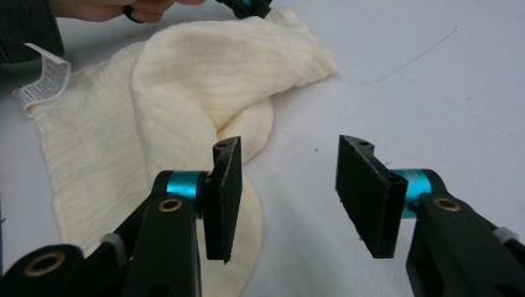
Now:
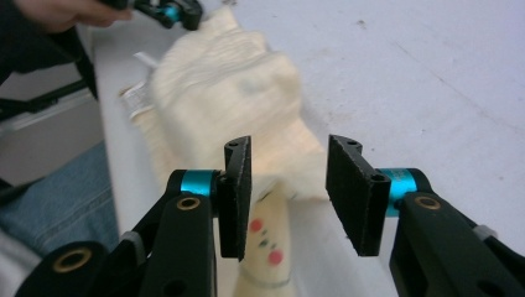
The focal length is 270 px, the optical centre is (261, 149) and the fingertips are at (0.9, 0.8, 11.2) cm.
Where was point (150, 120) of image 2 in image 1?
[43, 108]
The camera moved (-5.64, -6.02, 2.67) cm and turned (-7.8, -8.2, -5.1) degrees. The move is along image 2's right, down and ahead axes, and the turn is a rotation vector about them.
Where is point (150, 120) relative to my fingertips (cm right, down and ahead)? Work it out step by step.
Match in image 1: (43, 108)
Lens distortion: small
With the camera's turn undone = (43, 108) rotated by (7.8, 8.2, 5.1) degrees = (100, 59)
Shift in y = 59 - 120 = -61 px
Pixels from centre = 59 - 149 = -90 px
Depth = (focal length · move down - pixels from centre · move ahead) / shift = (270 · (-6.02) - (-90) · 2.67) / (-61) = (-1625.4 - (-240.3)) / (-61) = -1385.1 / (-61) = 22.7 cm
Right of the camera = (x - centre x) · depth / focal length = (150 - 261) · 22.7 / 270 = -9.3 cm
Down from the camera = (y - centre y) · depth / focal length = (120 - 149) · 22.7 / 270 = -2.4 cm
From the fingertips = (right, down, depth) - fingertips = (-9.3, -2.4, 22.7) - (0.9, 0.8, 11.2) = (-10.2, -3.2, 11.5) cm
Is that point where the fingertips would close? no
